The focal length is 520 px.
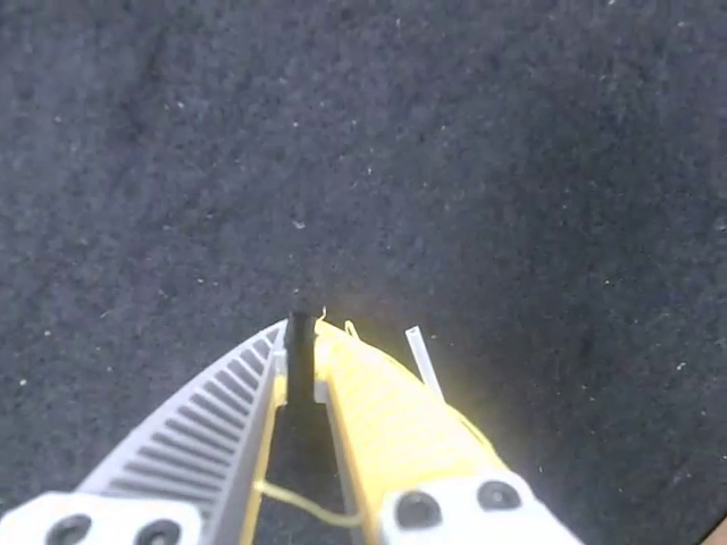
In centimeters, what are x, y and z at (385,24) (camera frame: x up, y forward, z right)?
(5.8, 12.4, 0.8)

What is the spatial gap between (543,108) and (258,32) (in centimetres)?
7.3

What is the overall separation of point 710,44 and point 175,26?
12.8cm

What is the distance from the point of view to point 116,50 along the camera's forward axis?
4.46 inches

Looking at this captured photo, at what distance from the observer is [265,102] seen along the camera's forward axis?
4.96 inches

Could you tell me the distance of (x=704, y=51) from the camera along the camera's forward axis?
0.127 meters

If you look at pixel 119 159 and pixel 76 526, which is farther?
pixel 119 159

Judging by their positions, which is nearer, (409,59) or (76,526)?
(76,526)

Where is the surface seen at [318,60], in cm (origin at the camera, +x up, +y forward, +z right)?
(4.9, 12.4, -0.8)

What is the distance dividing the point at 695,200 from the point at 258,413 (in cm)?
12.2

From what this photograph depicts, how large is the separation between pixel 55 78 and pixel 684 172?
6.06 inches

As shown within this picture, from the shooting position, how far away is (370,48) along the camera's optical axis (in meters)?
0.125

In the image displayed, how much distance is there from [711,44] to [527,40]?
0.045 m

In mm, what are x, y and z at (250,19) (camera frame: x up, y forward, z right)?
(56, 119, -23)

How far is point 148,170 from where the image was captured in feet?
0.400

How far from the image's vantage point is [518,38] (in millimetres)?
128

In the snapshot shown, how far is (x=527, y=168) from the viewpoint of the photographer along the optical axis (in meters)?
0.132

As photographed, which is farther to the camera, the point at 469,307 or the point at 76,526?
the point at 469,307

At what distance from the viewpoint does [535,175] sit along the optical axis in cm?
13.1

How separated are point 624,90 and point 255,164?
9.5cm

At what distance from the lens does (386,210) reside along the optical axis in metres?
0.128
